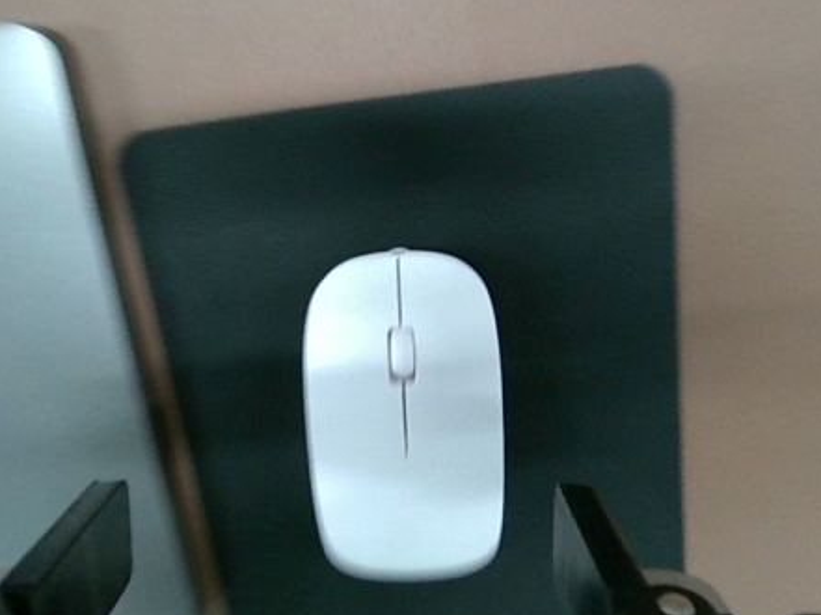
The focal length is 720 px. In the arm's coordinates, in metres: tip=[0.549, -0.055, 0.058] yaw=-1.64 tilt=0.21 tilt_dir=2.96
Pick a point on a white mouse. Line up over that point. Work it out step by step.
White mouse: pixel (403, 336)
Where the gripper would land: (358, 379)
Gap right in the image ≈ 0.013 m
Gap up in the image ≈ 0.013 m
Image right, in the arm's axes = (cos(yaw), sin(yaw)) = (cos(-1.64), sin(-1.64)) = (-0.069, -0.998)
Image up, in the arm's axes = (-sin(yaw), cos(yaw)) = (0.998, -0.069)
Move = gap right * image right + gap up * image up = 0.013 * (-0.069, -0.998) + 0.013 * (0.998, -0.069) = (0.012, -0.014) m
New position = tip + move = (0.549, -0.055) + (0.012, -0.014) = (0.561, -0.069) m
Length of the move = sqrt(0.012^2 + (-0.014)^2) = 0.018 m
Already lined up (within 0.02 m)? 0.018 < 0.02, so yes
